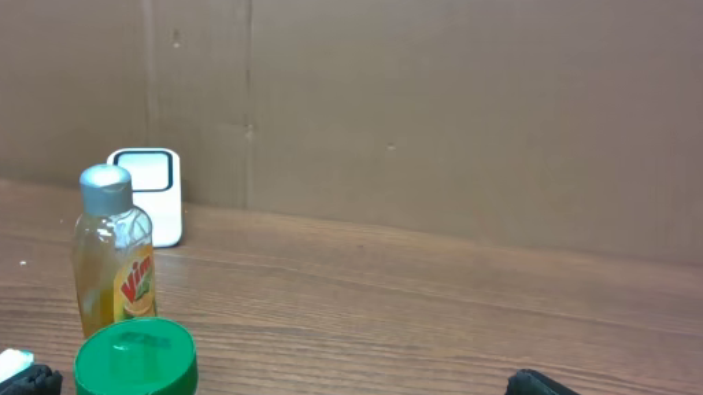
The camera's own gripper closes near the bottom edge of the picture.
sideways move needed to align with the ribbed green screw lid near (137,357) (cm)? Just the number. Count left as positive.
8.7

How far does the TCP still need to travel forward to reach the level of the ribbed green screw lid near (137,357) (cm)? Just the number.
12.2

